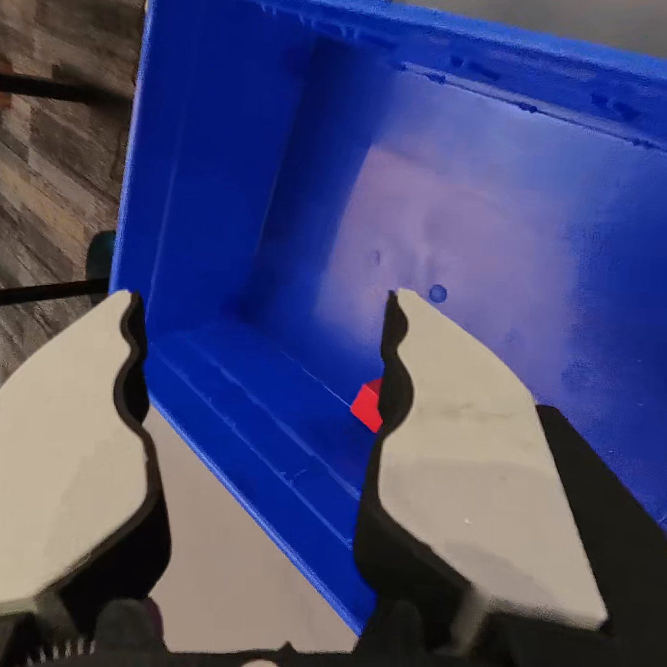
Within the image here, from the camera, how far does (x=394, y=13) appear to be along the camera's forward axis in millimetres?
158

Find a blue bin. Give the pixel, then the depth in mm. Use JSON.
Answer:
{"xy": [549, 254], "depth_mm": 243}

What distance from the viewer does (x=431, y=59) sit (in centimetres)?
20.8

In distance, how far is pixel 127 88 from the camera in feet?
5.18

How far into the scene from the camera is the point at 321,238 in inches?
12.51

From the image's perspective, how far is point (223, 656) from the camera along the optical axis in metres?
0.05

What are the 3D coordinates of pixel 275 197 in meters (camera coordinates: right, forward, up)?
(-0.042, 0.334, 0.089)

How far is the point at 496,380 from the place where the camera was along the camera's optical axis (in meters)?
0.10

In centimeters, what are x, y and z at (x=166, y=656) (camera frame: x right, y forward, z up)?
(-1.7, 5.0, -3.2)

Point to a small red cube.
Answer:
[366, 403]

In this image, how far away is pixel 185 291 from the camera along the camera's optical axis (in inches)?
12.86

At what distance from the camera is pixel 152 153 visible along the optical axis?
0.850 ft
